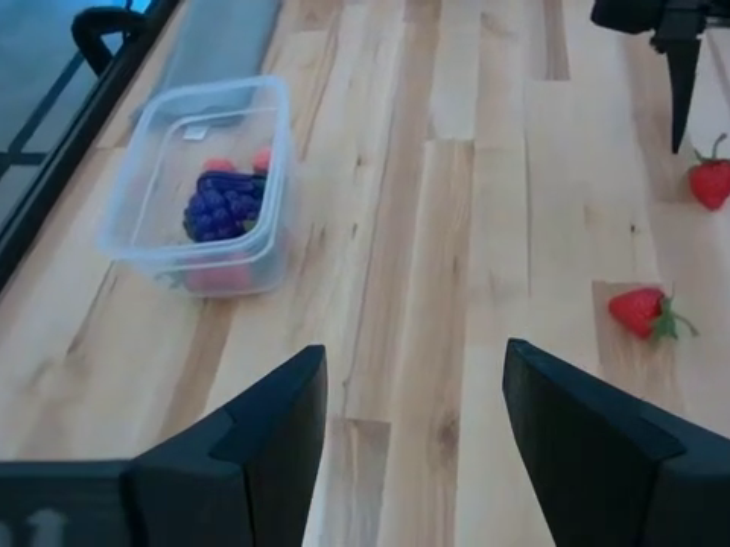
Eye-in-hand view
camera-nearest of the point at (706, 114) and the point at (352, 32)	The point at (706, 114)
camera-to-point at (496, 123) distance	0.452 meters
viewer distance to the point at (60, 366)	0.382 meters
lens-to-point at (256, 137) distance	0.495 meters
